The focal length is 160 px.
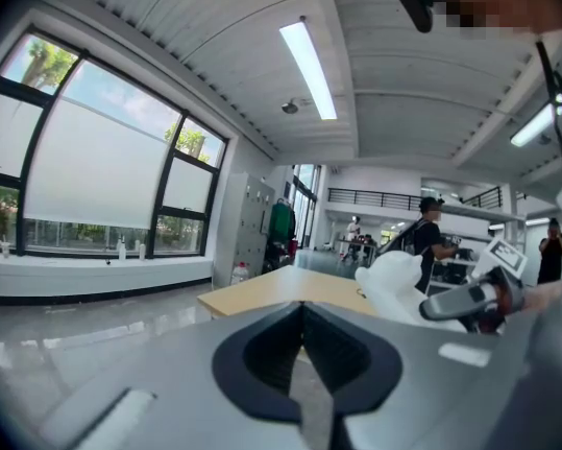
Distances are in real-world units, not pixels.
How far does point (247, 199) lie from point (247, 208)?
12.8 centimetres

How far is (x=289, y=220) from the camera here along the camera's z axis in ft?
12.309

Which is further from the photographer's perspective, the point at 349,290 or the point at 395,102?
the point at 395,102

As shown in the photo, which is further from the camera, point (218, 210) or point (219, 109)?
point (218, 210)

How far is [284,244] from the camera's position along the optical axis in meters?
3.919

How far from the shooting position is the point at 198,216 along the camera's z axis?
2.496 metres

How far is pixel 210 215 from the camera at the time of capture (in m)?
2.650

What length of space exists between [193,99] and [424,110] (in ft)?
9.931

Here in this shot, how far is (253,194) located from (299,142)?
1485 millimetres

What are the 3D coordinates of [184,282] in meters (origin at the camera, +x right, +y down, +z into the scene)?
(-1.457, 0.840, 2.096)

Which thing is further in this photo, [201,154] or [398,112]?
[201,154]

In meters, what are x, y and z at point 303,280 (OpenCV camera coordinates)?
(0.160, 0.398, 1.074)

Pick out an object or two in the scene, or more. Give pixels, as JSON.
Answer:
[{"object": "soap dish", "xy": [394, 284]}]

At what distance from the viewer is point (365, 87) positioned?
1186mm

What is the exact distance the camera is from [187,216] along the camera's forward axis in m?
2.323

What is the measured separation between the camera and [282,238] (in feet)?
12.185

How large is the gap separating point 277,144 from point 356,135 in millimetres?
1719

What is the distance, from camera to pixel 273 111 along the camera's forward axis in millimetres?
2143
